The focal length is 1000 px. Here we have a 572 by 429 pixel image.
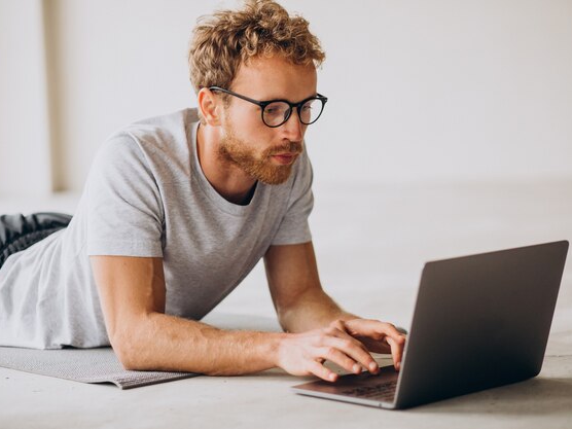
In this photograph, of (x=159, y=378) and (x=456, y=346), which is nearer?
(x=456, y=346)

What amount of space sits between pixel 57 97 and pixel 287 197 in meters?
6.89

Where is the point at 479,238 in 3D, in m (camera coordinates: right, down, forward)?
(1.09, 0.13, 5.63)

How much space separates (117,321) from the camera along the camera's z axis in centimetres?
233

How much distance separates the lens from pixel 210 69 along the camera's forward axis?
98.6 inches

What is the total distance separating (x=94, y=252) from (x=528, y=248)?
101 centimetres

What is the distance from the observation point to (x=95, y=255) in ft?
7.77

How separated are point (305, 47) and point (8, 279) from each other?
1225 millimetres

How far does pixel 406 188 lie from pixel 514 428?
6697mm

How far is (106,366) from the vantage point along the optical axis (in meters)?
2.56

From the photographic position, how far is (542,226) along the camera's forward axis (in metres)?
5.96

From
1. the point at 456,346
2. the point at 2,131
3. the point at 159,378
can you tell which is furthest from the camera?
the point at 2,131

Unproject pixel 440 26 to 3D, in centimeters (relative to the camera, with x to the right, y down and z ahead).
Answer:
(140, -170, 901)

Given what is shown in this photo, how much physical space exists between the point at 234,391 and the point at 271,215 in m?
0.63

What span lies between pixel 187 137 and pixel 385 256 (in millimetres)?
2548

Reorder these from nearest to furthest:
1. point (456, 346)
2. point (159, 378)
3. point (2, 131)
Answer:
1. point (456, 346)
2. point (159, 378)
3. point (2, 131)

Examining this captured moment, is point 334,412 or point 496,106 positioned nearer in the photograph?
point 334,412

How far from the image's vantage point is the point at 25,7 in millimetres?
8680

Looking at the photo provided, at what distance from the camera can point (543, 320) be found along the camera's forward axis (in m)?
2.19

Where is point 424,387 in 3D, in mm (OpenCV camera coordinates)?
(278, 348, 2011)

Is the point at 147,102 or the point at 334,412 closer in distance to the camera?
the point at 334,412

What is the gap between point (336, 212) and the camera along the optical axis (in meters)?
7.02

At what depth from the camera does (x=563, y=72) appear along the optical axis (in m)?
8.97
